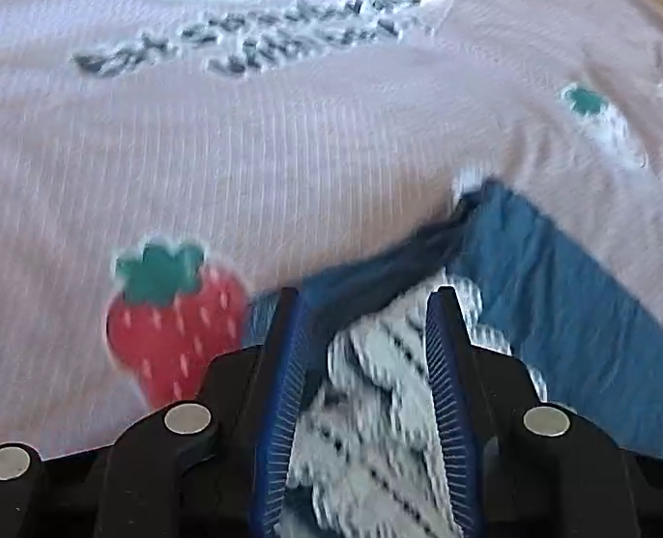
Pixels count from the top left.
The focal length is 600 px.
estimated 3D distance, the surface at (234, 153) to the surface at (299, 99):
54mm
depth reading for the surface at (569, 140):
336mm
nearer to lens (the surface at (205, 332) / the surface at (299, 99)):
the surface at (205, 332)
